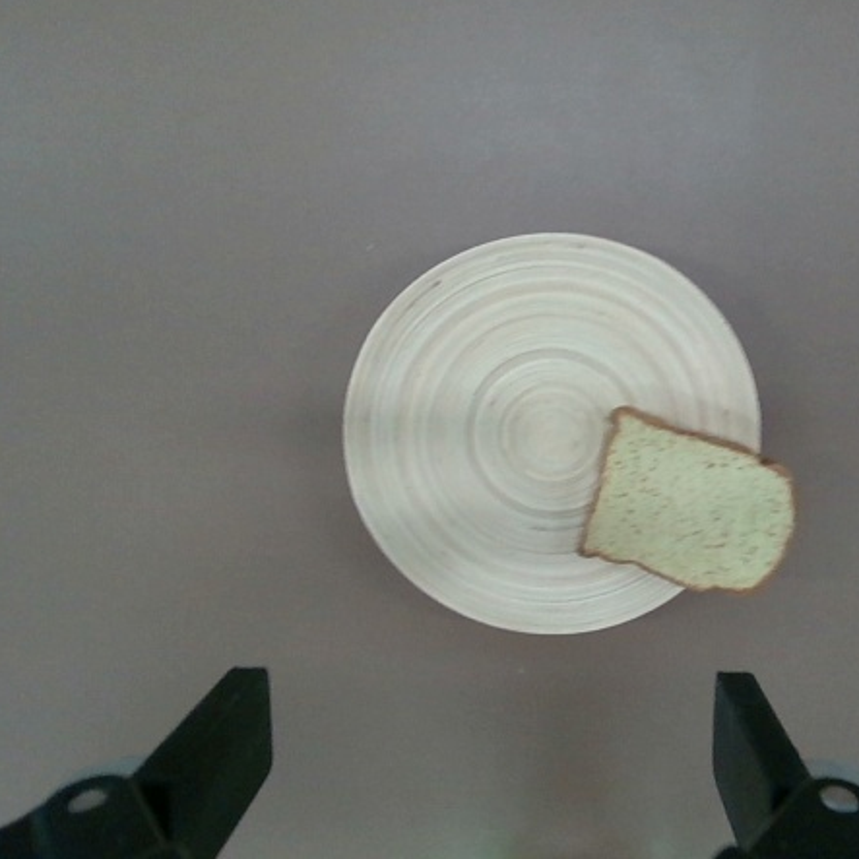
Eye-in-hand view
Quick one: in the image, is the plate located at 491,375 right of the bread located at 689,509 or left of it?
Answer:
Left
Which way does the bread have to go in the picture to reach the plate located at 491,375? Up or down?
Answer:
Up
